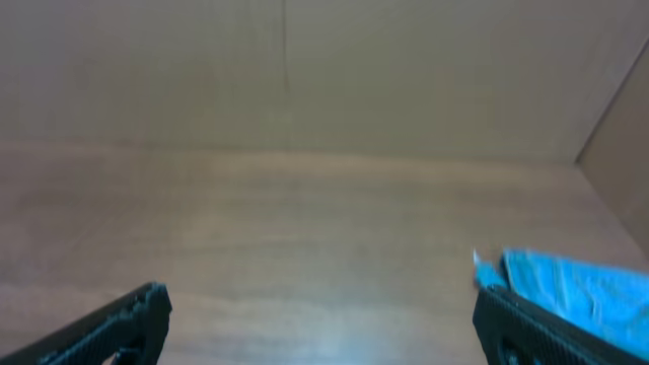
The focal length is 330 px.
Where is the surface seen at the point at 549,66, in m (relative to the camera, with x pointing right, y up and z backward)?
(0.433, 0.219, -0.620)

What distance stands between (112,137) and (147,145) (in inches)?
3.44

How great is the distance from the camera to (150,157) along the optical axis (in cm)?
77.0

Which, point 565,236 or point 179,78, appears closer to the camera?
point 565,236

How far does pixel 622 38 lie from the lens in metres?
0.580

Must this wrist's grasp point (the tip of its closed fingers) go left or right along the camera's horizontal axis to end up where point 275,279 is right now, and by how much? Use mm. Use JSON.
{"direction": "left", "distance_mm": 76}

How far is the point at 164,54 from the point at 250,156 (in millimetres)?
273

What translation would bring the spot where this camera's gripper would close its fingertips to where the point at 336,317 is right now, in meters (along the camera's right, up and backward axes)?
(0.022, -0.171, -0.398)

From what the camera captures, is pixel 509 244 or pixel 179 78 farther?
pixel 179 78

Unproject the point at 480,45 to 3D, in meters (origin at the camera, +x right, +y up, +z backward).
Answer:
(0.294, 0.252, -0.605)

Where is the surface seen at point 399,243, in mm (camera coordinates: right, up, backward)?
(139, -113, -590)

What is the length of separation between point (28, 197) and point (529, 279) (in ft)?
3.089

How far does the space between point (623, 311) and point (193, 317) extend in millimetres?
617

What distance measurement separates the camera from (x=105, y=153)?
78.0cm

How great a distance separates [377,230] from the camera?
61.1 cm

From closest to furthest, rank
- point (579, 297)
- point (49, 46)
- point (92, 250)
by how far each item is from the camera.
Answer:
point (579, 297) → point (92, 250) → point (49, 46)

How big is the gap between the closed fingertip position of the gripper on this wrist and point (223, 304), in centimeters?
46.7

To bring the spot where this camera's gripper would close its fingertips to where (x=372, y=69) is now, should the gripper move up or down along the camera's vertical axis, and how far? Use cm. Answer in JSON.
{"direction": "up", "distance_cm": 25.5}

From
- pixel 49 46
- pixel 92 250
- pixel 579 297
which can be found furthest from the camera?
pixel 49 46

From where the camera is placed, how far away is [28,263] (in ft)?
1.841

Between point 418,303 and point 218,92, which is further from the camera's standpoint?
point 218,92

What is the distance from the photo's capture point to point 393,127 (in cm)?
72.8

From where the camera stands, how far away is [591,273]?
1.658 feet

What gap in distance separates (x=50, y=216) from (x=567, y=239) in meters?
0.982

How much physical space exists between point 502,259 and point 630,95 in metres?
0.404

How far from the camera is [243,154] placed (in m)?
0.776

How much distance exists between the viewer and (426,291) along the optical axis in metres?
0.523
